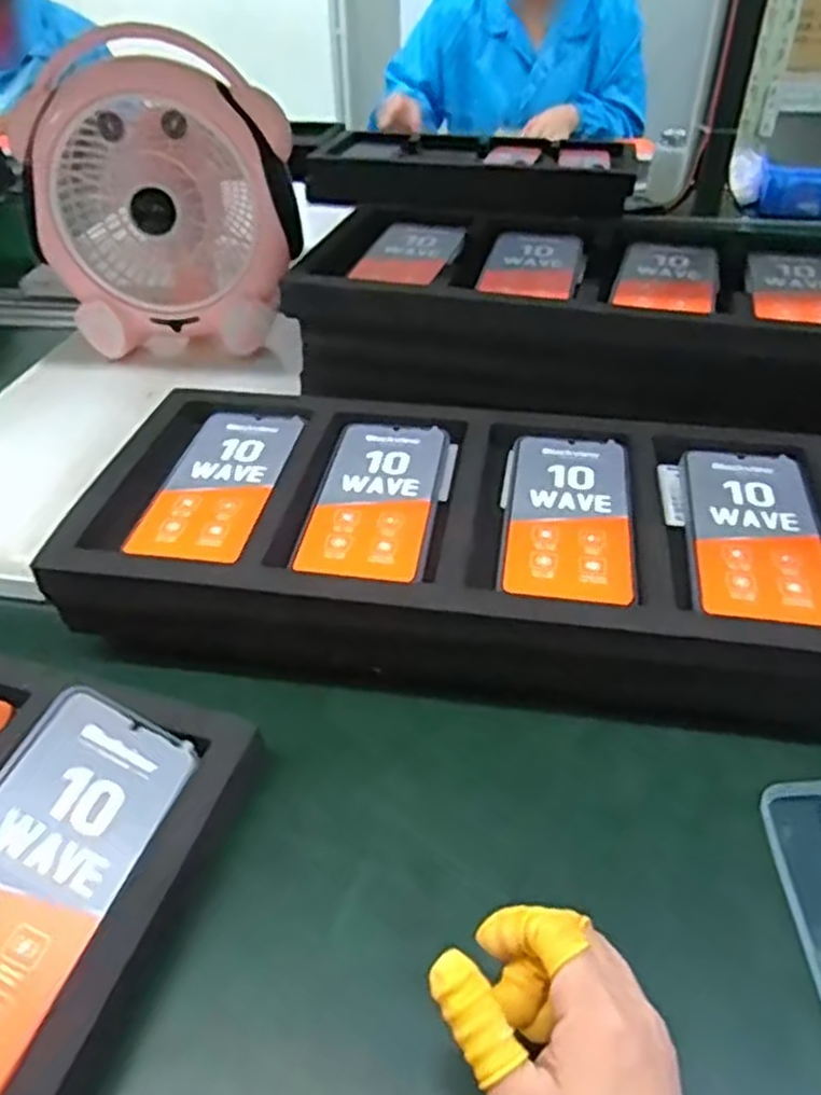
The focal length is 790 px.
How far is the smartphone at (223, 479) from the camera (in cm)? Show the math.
Edges: (122, 552), (302, 420)
True span parallel to the image plane: about 15.2 cm
Span in pixels = sqrt((302 - 122)^2 + (552 - 420)^2) = 223 px
Depth = focal length * true span / span in pixels = 790 * 15.2 / 223 = 53.8 cm
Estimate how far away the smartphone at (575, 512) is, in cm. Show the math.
Edges: (566, 439), (566, 601)
True span parallel to the image plane: about 10.4 cm
Span in pixels = 601 - 439 = 162 px
Depth = focal length * true span / span in pixels = 790 * 10.4 / 162 = 50.7 cm
